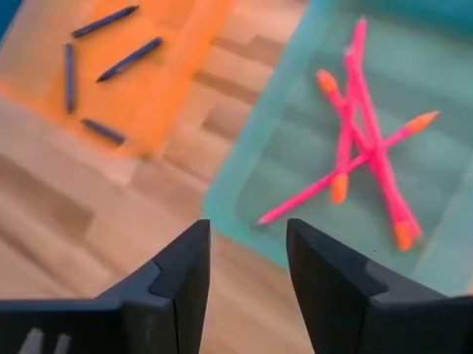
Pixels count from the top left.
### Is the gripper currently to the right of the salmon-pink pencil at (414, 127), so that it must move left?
Nope

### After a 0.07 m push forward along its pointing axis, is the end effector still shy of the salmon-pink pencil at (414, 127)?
Yep

